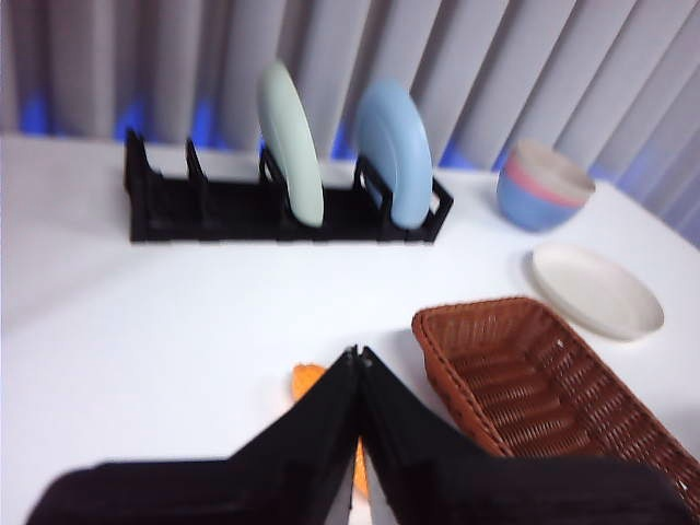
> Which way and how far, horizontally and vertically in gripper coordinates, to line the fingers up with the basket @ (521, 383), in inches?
right by 6.6 inches; down by 8.7 inches
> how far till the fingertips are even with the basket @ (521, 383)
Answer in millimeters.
about 320 millimeters
